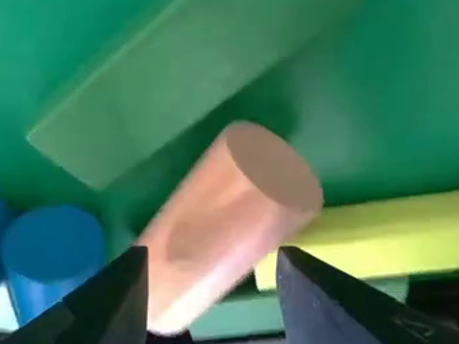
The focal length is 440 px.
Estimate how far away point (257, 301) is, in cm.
14.6
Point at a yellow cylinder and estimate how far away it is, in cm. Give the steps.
Pixel: (414, 230)
Edge pixels: (403, 198), (412, 274)
Apparent size = sqrt((412 - 403)^2 + (274 - 198)^2) = 77 px
True size: about 2.2 cm
Distance = focal length * true size / apparent size = 440 * 2.2 / 77 = 12.6 cm
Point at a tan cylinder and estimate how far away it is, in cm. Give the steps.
Pixel: (225, 230)
Edge pixels: (177, 188), (249, 271)
Apparent size = sqrt((249 - 177)^2 + (271 - 188)^2) = 110 px
True size: about 2.8 cm
Distance = focal length * true size / apparent size = 440 * 2.8 / 110 = 11.2 cm
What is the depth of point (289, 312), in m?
0.10
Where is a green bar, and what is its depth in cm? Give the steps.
Pixel: (191, 61)
Edge pixels: (159, 13), (223, 102)
Apparent size = sqrt((223 - 159)^2 + (102 - 13)^2) = 110 px
True size: about 2.5 cm
Distance = focal length * true size / apparent size = 440 * 2.5 / 110 = 10.0 cm
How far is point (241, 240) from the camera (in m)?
0.11
